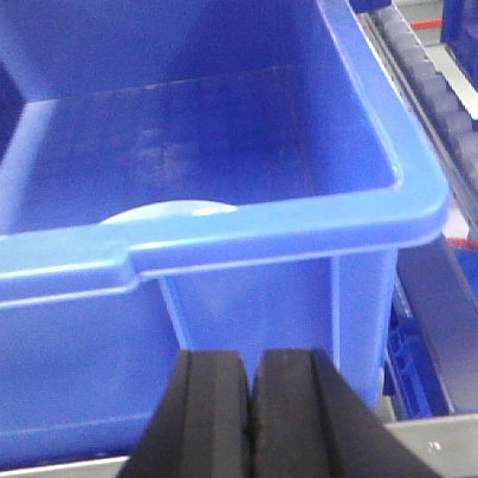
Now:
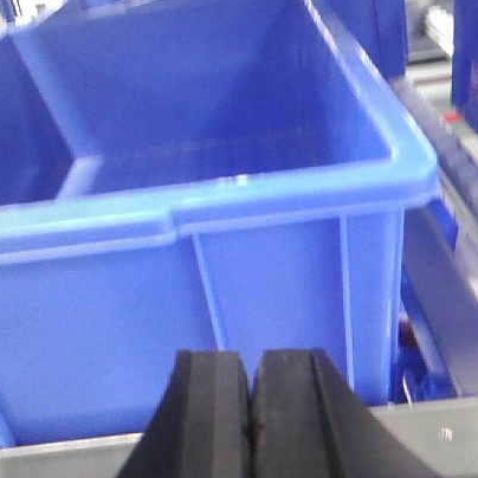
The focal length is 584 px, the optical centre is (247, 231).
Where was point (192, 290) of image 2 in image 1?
[160, 328]
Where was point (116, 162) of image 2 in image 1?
[72, 108]
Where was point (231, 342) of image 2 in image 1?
hidden
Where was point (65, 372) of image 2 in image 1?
[20, 405]
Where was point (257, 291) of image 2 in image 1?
[235, 325]
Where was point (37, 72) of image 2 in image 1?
out of view
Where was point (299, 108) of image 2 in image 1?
[276, 43]
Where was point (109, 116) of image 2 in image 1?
[61, 52]
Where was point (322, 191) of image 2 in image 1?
[313, 233]
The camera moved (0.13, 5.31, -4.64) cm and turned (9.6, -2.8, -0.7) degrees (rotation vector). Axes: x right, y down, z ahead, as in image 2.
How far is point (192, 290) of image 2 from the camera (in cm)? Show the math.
Match in image 1: (160, 328)
Lens distortion: small
Without the rotation = (160, 328) rotated by (-9.6, 2.8, 0.7) degrees = (184, 431)
Shift in y = 431 − 290 = 141 px
Pixels from centre = 431 − 231 = 200 px
Depth = (focal length × move down − pixels from centre × move ahead) ÷ shift = (584 × 5.31 − 200 × (-4.64)) ÷ 141 = (3101.04 − (-928)) ÷ 141 = 4029.04 ÷ 141 = 28.6 cm
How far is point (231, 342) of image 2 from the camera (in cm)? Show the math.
Match in image 1: hidden, so can't triangulate
Depth by eye ≈ 31.1 cm
